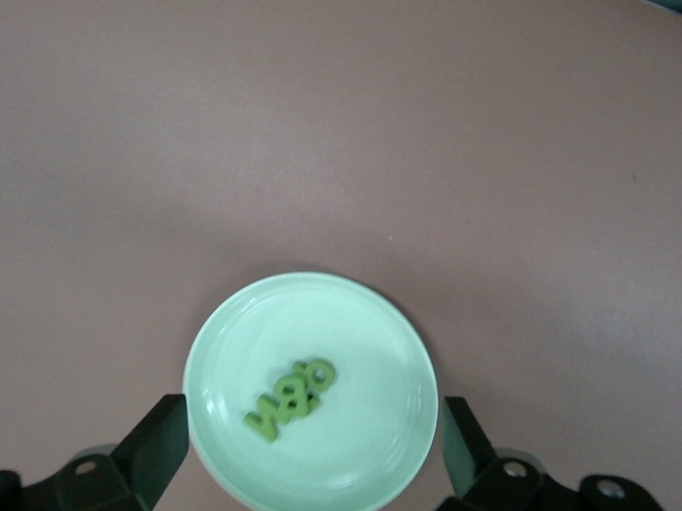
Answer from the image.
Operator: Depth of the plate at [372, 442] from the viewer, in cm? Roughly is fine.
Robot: Estimated at 35 centimetres.
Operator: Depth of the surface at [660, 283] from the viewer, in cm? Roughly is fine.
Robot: Estimated at 33 centimetres.
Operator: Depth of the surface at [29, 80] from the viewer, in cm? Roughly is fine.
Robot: Estimated at 37 centimetres.
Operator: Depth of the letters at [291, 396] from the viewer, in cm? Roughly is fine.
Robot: Estimated at 34 centimetres.
